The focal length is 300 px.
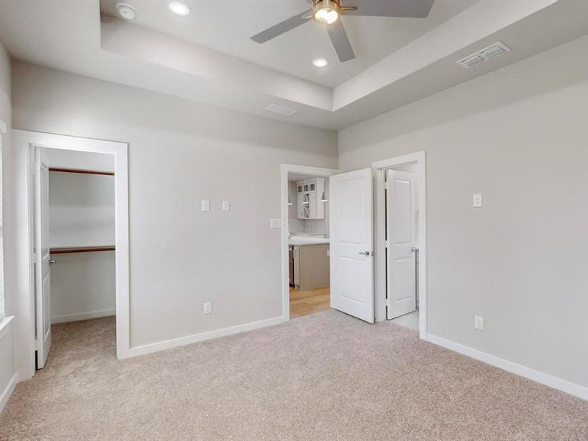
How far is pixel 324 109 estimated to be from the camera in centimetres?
364

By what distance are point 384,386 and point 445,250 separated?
1535mm

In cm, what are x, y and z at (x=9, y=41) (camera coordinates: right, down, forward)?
(-213, -134, 227)

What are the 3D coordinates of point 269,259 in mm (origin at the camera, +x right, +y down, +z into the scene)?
(-314, 491, 3877)

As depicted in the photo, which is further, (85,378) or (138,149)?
(138,149)

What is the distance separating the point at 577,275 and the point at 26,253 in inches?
174

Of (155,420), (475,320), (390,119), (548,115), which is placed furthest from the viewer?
(390,119)

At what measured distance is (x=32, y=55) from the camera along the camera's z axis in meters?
2.46

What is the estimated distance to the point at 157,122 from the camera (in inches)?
124

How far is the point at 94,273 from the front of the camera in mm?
4179

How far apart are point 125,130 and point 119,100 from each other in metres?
0.29

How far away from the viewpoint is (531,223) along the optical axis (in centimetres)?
256

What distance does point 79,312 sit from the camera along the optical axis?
4.07 metres

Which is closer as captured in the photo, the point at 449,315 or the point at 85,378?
the point at 85,378

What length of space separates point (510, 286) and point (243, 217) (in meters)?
2.77

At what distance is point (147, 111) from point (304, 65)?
1675 mm

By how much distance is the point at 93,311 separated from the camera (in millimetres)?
4159

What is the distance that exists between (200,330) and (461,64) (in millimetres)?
3660

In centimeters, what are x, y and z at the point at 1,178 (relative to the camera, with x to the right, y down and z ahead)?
(-222, -32, 230)

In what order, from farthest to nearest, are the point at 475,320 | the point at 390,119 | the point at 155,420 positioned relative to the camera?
the point at 390,119 > the point at 475,320 > the point at 155,420

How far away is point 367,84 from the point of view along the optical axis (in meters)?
3.24

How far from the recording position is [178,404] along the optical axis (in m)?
2.22

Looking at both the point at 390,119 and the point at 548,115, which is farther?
the point at 390,119
